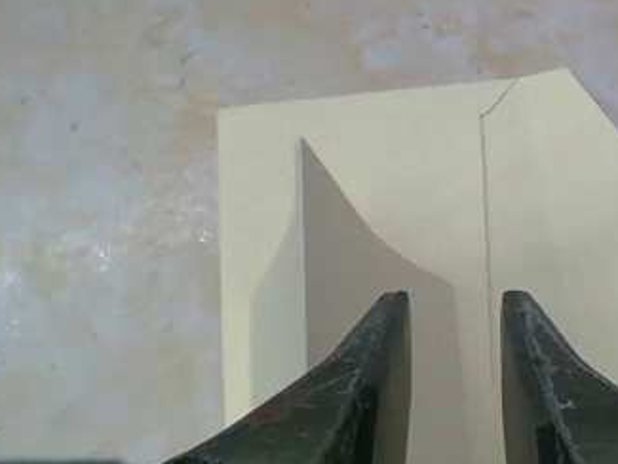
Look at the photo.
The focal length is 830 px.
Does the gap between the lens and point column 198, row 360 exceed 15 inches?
No

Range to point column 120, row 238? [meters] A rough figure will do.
It's 0.29 meters away.

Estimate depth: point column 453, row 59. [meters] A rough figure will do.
Roughly 0.30 meters.

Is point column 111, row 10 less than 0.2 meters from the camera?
No

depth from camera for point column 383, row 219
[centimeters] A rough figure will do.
It's 28 centimeters away.

